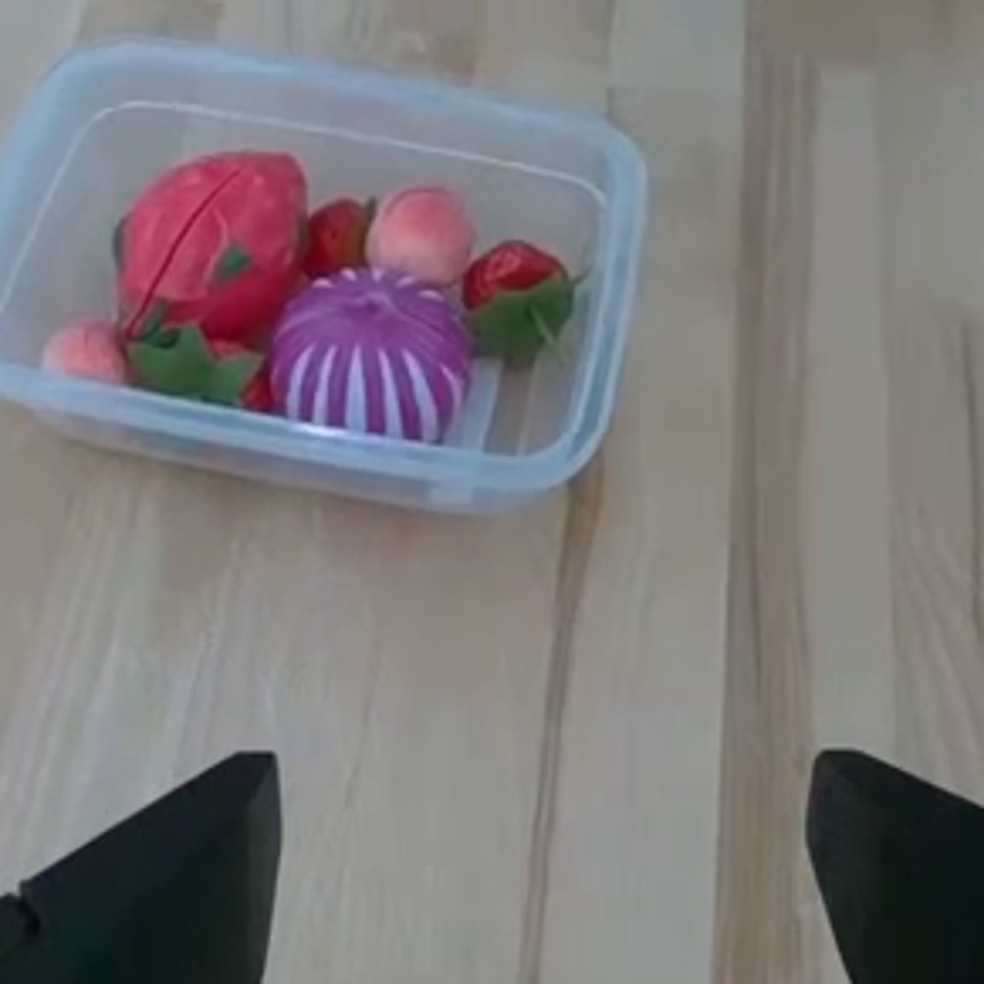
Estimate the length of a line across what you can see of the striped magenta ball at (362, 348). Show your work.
True size ≈ 5.2 cm
Edges: (276, 333), (469, 368)
Size in pixels = √((469 - 276)² + (368 - 333)²) = 196 px
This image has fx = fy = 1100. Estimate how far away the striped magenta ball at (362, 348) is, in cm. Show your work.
Distance = focal length × true size / size in pixels = 1100 × 5.2 / 196 = 29.2 cm
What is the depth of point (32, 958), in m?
0.07
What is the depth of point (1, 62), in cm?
38.0
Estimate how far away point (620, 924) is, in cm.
27.1
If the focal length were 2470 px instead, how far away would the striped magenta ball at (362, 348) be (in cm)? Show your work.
Distance = focal length × true size / size in pixels = 2470 × 5.2 / 196 = 65.5 cm
